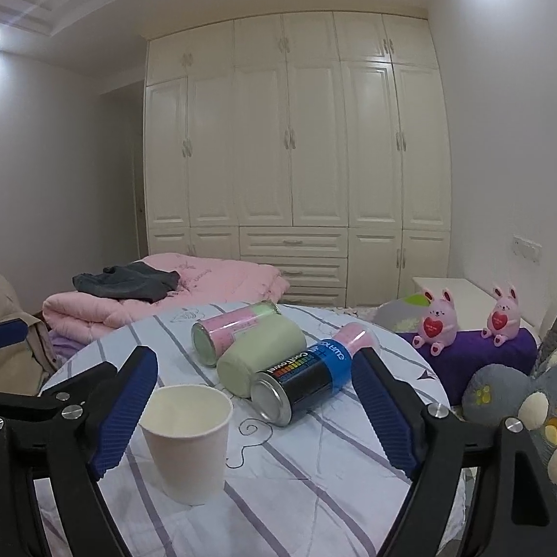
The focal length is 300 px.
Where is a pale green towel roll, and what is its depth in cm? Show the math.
Location: (276, 340)
Endpoints: (222, 384), (294, 323)
Apparent size = sqrt((294 - 222)^2 + (384 - 323)^2) = 94 px
Real size ≈ 11.8 cm
Depth = focal length * real size / apparent size = 300 * 11.8 / 94 = 37.7 cm
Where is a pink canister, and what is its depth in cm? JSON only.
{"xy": [216, 333], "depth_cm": 39.4}
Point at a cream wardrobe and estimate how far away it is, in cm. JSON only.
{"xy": [297, 147], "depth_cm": 193.4}
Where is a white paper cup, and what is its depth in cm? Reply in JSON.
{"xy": [184, 421], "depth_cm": 20.4}
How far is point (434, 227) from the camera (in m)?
1.822
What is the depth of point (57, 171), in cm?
239.1
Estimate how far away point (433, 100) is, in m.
1.592
